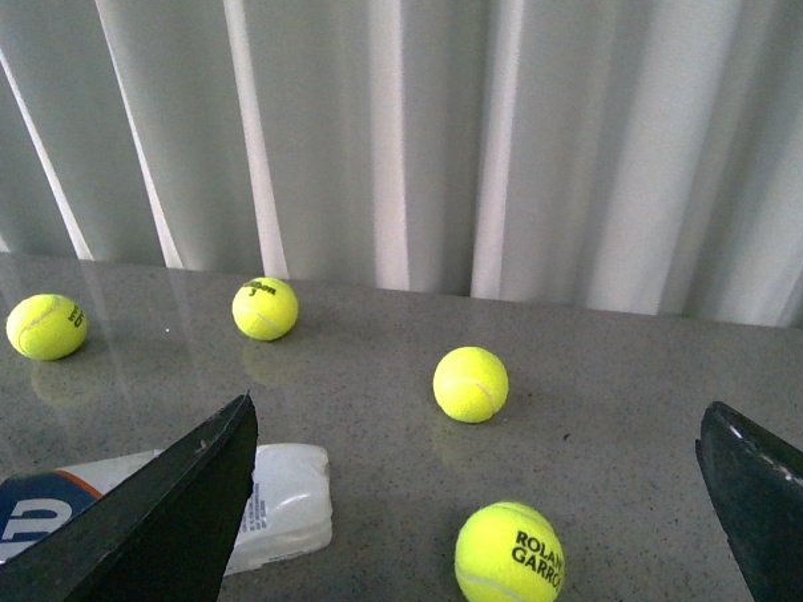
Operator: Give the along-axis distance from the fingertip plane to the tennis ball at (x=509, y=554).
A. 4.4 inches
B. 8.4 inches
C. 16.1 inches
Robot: A. 4.4 inches
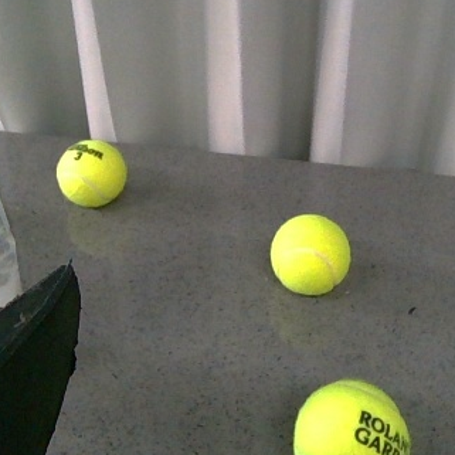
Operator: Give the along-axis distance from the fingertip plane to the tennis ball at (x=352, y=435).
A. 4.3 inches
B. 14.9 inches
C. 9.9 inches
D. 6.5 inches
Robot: A. 4.3 inches
